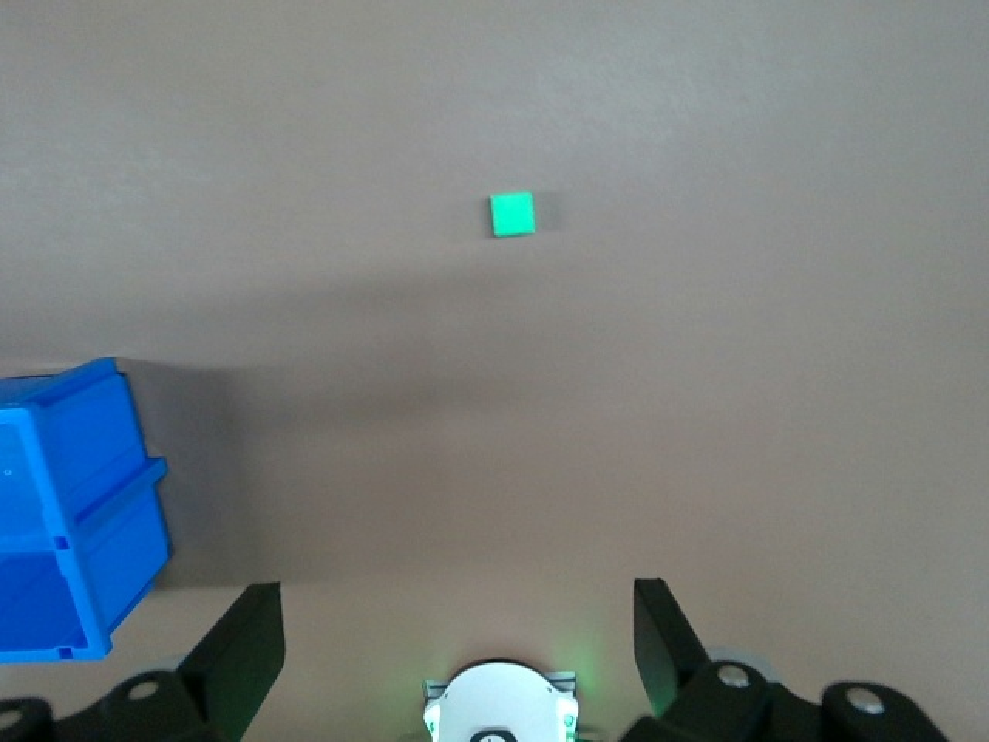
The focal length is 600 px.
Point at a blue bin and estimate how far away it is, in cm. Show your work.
Location: (71, 509)
Endpoints: (84, 365), (84, 659)
Size in pixels = 659 - 365 = 294 px
Actual size ≈ 27.4 cm
Depth = focal length × actual size / size in pixels = 600 × 27.4 / 294 = 55.9 cm
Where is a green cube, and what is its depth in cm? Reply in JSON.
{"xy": [513, 212], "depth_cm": 53.1}
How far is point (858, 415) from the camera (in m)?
0.606
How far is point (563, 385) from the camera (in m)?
0.608
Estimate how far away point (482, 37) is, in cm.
51.1
